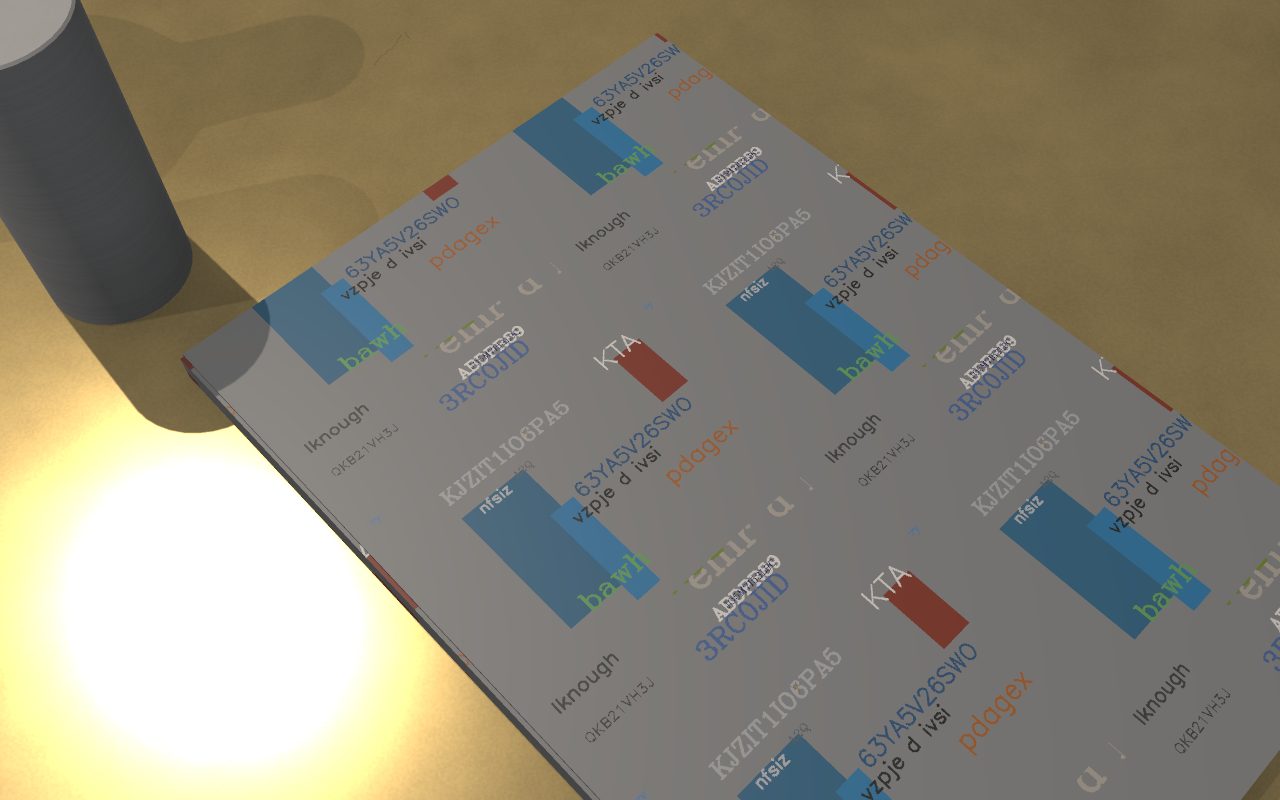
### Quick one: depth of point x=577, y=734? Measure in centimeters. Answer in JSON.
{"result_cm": 27.0}

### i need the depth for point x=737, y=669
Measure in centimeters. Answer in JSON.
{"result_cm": 27.8}

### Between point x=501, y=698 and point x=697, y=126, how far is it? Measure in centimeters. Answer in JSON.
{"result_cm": 17.0}

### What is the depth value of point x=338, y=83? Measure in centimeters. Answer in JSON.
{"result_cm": 38.1}

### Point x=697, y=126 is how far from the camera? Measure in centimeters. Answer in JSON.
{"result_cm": 36.1}

